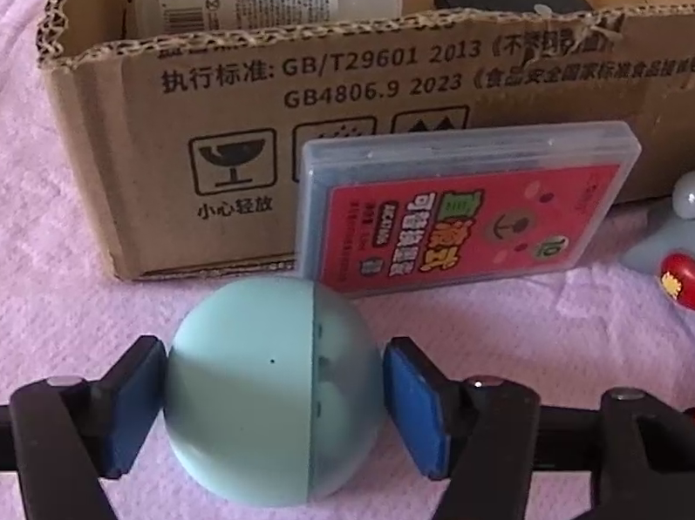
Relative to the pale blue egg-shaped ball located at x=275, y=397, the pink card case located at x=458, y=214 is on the right in the image.
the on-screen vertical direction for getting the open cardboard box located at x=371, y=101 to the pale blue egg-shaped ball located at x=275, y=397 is down
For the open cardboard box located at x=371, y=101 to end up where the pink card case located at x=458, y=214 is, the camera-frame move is 24 millimetres right, 26 millimetres down and 10 millimetres forward.
